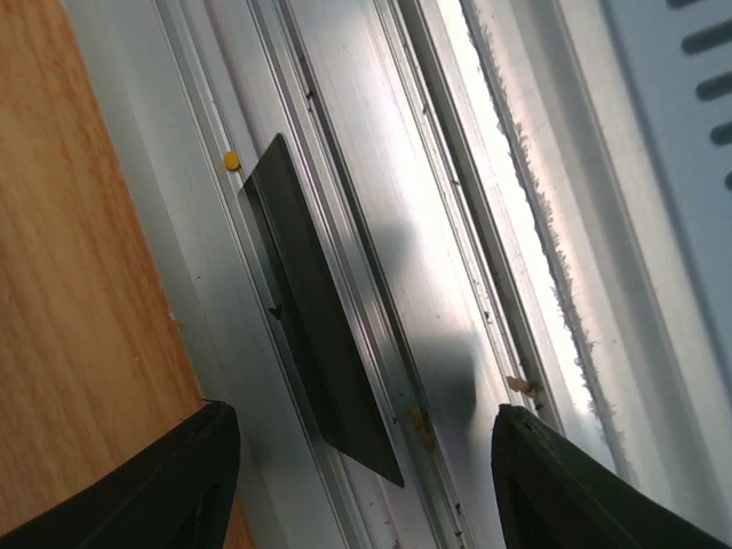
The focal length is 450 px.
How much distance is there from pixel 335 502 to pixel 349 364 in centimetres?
4.3

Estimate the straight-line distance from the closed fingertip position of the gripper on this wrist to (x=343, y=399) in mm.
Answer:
26

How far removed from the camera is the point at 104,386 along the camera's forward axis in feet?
0.41

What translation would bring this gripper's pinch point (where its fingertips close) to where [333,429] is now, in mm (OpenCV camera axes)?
(-9, 11, 30)

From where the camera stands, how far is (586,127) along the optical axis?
0.10 metres

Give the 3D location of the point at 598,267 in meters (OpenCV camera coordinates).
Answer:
(0.057, -0.001, 0.107)

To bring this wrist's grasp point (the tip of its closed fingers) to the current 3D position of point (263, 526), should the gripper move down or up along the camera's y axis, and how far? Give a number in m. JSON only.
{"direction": "down", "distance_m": 0.040}

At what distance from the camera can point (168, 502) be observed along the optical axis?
6.5 centimetres

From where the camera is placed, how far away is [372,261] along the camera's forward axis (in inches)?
4.55

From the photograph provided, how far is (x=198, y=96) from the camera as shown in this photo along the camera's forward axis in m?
0.12

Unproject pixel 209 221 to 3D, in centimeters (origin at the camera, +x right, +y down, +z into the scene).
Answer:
(-4.2, -1.4, 12.4)

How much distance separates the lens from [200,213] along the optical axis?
12.4 centimetres

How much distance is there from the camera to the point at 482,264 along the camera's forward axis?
0.11m

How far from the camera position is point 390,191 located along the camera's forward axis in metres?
0.11

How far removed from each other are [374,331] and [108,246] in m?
0.08

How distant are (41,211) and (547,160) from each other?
0.13m

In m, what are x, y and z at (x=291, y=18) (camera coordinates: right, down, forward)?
(-0.018, -0.064, 0.113)

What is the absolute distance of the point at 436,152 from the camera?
0.367ft

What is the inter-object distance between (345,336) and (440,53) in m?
0.07

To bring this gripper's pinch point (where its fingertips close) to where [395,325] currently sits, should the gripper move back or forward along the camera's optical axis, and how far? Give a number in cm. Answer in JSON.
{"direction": "forward", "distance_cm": 2.1}

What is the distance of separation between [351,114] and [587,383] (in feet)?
0.29

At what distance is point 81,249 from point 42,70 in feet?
0.16
